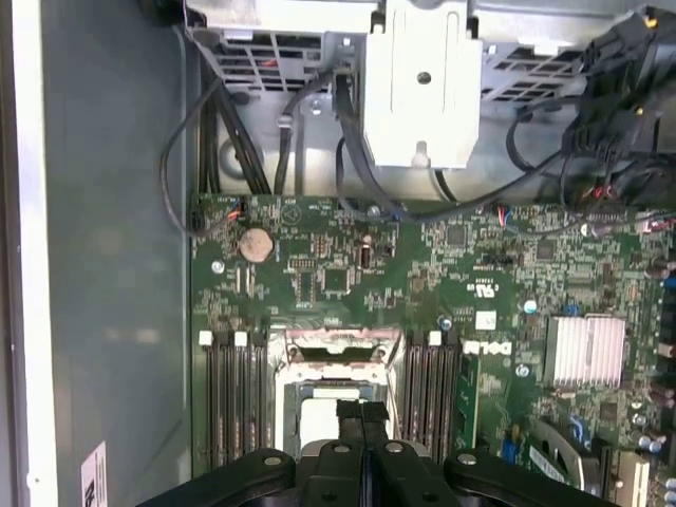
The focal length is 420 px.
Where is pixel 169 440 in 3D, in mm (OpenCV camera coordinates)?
(-94, 102, 231)

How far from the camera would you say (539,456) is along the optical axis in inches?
9.34

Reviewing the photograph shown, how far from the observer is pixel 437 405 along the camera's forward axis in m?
0.268

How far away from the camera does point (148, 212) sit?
0.643 ft

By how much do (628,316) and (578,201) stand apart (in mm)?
86

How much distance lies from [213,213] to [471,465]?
0.662ft

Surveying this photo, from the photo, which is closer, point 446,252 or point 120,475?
point 120,475

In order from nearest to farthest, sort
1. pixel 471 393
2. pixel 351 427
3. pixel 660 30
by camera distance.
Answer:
pixel 351 427 < pixel 660 30 < pixel 471 393

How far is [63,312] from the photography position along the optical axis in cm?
13.0

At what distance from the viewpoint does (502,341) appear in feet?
0.886

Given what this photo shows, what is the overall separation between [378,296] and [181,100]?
0.537ft

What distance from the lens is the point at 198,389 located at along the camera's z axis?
263mm

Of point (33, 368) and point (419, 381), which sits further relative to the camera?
point (419, 381)

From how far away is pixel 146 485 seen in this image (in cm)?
20.2

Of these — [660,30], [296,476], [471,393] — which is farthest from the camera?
[471,393]

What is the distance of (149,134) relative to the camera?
19.4 cm

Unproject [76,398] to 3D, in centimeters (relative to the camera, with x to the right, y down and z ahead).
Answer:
(-8.8, 4.7, 13.9)

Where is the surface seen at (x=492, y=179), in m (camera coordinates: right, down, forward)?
(0.102, -0.052, 0.274)

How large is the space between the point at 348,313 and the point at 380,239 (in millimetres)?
51

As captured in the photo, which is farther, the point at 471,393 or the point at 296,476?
the point at 471,393

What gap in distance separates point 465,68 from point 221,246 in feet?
0.547

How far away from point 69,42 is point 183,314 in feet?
0.521

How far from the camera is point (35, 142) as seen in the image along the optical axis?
0.102 metres
